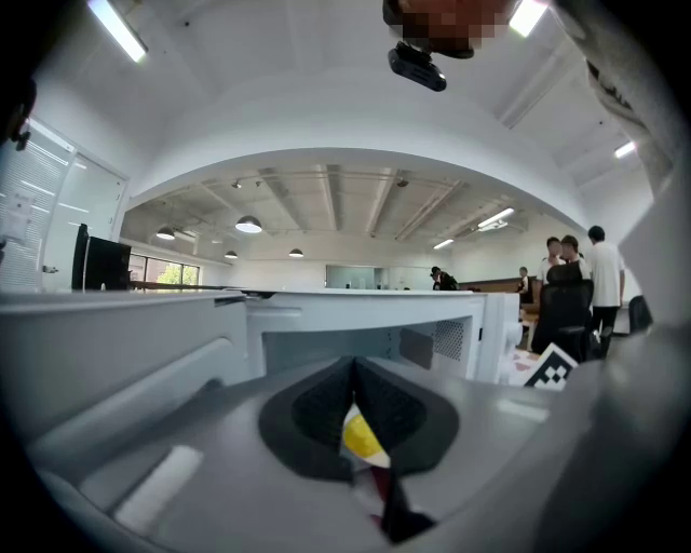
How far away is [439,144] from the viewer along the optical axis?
1.107 metres

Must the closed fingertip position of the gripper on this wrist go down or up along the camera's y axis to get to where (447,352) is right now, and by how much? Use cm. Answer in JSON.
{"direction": "down", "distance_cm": 8.0}

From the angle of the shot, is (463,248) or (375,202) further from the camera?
(463,248)

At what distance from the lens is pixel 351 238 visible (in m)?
5.029

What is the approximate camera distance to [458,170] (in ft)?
3.828

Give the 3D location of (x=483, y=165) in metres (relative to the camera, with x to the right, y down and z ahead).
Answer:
(1.315, -1.081, 1.130)

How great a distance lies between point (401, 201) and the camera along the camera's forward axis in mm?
3522

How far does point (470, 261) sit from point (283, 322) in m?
5.830

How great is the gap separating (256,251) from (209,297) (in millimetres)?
5537

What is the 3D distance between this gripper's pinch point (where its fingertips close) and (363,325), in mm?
35

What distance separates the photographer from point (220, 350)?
0.063 meters

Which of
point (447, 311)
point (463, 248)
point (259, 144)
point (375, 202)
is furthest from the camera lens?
point (463, 248)

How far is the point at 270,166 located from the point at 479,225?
190.51 inches

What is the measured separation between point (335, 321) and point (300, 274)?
487.2 centimetres

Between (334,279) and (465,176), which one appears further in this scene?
(334,279)

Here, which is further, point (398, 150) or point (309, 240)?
point (309, 240)

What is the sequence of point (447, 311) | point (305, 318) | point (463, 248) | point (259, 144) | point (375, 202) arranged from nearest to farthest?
point (305, 318)
point (447, 311)
point (259, 144)
point (375, 202)
point (463, 248)

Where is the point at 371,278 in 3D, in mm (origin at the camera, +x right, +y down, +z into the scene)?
(742, 53, 5025)

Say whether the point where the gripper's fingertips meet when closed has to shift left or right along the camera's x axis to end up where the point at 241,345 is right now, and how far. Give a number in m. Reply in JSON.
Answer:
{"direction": "left", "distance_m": 0.074}

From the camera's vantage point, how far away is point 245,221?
2.376 meters

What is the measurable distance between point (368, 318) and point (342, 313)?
0.026 meters

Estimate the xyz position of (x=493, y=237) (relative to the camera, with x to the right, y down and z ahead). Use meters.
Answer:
(4.198, -1.136, 3.704)

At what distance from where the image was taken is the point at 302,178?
9.310 feet

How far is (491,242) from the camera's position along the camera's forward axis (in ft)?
12.358

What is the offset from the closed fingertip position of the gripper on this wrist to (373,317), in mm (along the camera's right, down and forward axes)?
(15, -16, 37)

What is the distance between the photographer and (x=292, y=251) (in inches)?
187.50

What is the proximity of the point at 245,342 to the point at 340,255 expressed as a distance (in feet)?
16.077
